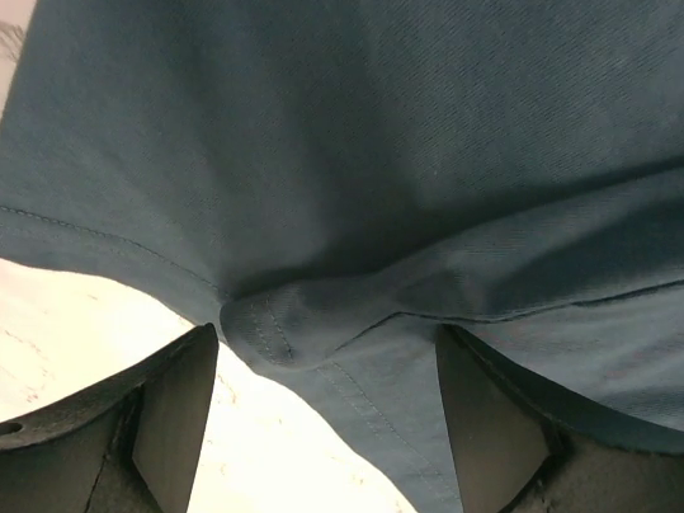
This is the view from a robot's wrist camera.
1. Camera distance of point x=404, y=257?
13.0 cm
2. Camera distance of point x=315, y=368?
16.1 cm
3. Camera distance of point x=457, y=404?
12.5 cm
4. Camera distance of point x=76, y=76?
10.9 cm
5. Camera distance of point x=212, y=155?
12.1 cm
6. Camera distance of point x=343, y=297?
13.6 cm
